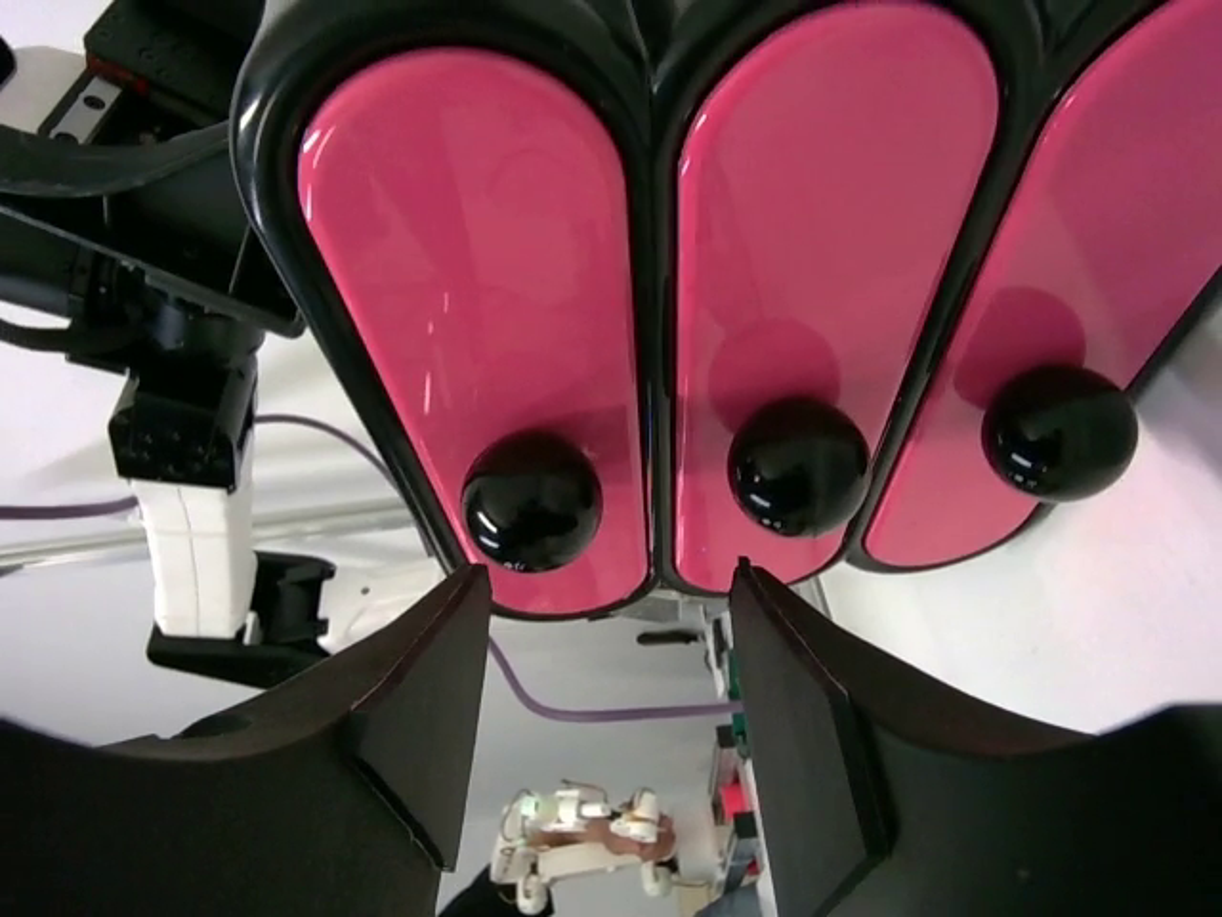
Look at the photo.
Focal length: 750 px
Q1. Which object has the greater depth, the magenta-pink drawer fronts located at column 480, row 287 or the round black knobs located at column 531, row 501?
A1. the round black knobs

